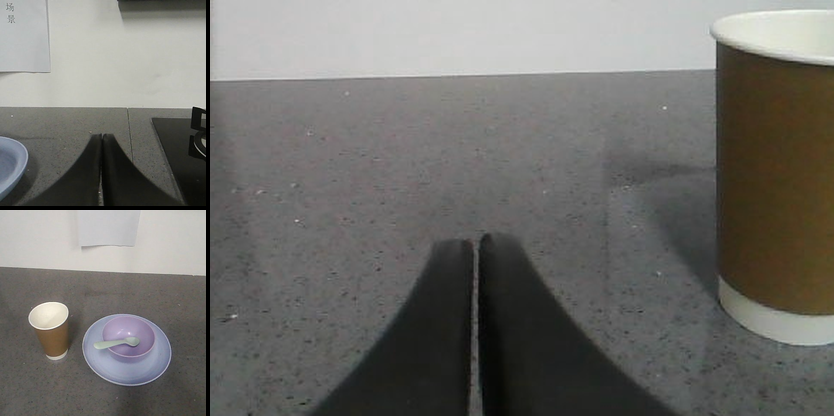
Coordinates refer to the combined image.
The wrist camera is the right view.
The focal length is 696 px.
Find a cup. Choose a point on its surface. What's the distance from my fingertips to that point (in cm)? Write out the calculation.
Where the fingertips would meet: at (474, 280), depth ≈ 12.0 cm
Cup: at (812, 179), depth ≈ 27.7 cm
Forward = object depth - fingertip depth = 27.7 - 12.0 = 15.7 cm
Right of the fingertips ≈ 13.3 cm
Down from the fingertips ≈ -0.1 cm
Straight-line distance = √(forward² + right² + down²) = √(15.7² + 13.3² + (-0.1)²) = 20.6 cm
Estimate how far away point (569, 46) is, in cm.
69.7
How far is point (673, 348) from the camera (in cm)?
30.3
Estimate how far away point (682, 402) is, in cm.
27.2
